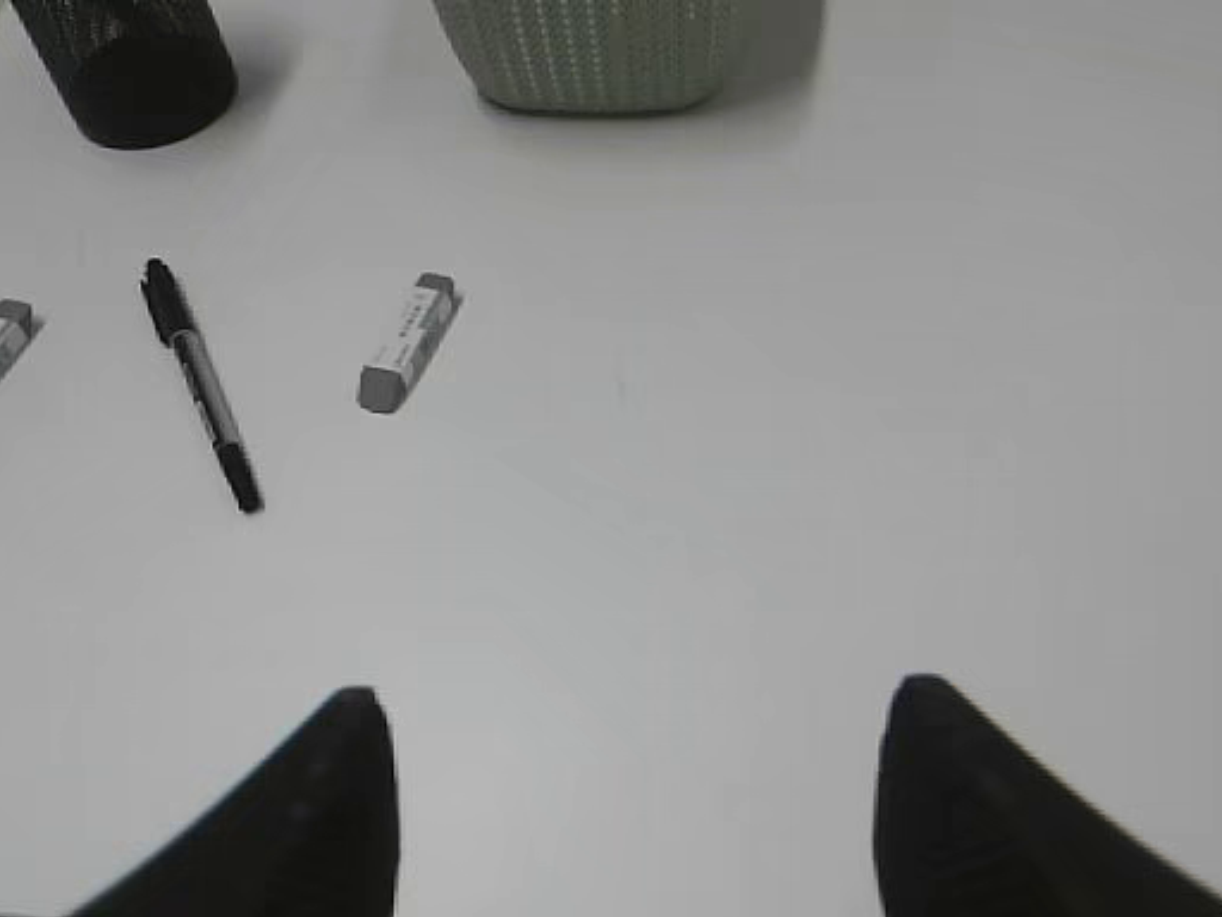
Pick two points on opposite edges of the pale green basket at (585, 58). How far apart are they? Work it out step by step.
True span ≈ 12.2 cm
Opposite edges: (459, 57), (738, 57)
Span in the image = 738 - 459 = 279 px
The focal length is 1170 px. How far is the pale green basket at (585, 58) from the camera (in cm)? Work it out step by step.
Depth = focal length * true span / span in the image = 1170 * 12.2 / 279 = 51.2 cm
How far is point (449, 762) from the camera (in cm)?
35.6
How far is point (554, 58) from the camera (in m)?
0.496
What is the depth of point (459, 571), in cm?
39.5
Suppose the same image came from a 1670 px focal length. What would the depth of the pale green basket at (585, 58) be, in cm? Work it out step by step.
Depth = focal length * true span / span in the image = 1670 * 12.2 / 279 = 73.0 cm
